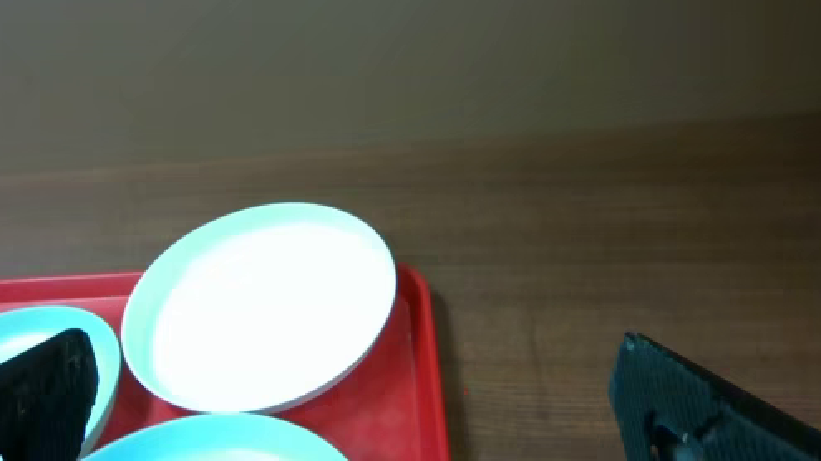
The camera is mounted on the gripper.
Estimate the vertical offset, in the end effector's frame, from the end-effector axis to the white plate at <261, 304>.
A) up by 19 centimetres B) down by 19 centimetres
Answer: B) down by 19 centimetres
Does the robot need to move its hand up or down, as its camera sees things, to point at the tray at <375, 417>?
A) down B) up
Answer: A) down
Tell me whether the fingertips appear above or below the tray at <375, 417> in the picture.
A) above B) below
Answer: A) above
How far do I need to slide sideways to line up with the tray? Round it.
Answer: Right by 1 centimetre
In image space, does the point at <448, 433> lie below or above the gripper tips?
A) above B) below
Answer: B) below
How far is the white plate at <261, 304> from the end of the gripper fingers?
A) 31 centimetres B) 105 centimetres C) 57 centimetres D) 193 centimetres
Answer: A) 31 centimetres
